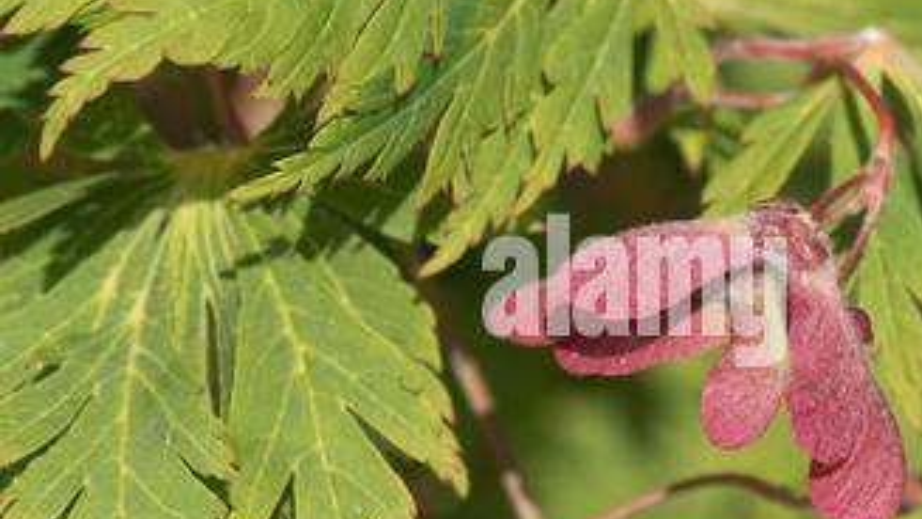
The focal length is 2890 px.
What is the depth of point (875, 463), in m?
0.215
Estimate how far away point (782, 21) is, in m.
0.291
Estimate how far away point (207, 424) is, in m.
0.226
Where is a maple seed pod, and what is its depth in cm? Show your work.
Position in the image: (751, 337)
Opposite edges: (579, 252), (900, 441)
Span in pixels = sqrt((900 - 579)^2 + (441 - 252)^2) = 373 px
True span ≈ 2.8 cm
Distance from the camera = focal length * true span / span in pixels = 2890 * 2.8 / 373 = 21.7 cm
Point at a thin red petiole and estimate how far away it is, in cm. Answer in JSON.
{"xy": [678, 492], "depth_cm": 26.6}
